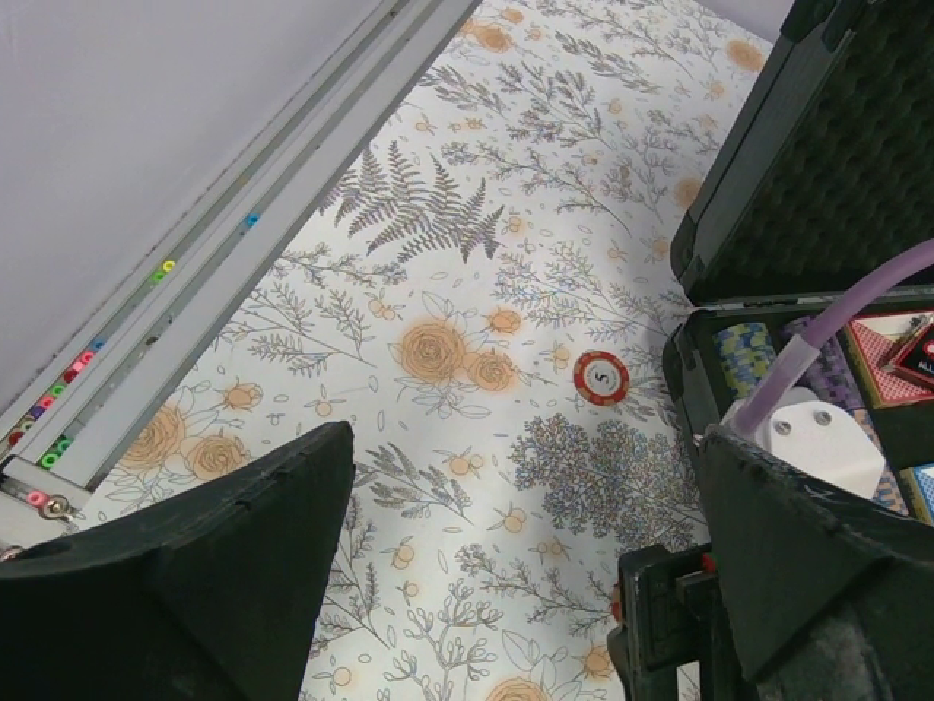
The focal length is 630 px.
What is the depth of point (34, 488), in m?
0.34
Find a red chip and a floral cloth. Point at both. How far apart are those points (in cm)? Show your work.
Red chip: pixel (603, 380), depth ~ 43.4 cm
Floral cloth: pixel (475, 266), depth ~ 44.5 cm
Gap in the image plane ~ 12.0 cm
Depth gap = 44.5 - 43.4 = 1.1 cm
Straight-line distance = sqrt(gap in the image plane**2 + depth gap**2) = sqrt(12.0**2 + 1.1**2) = 12.1 cm
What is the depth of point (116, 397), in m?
0.37
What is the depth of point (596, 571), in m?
0.38
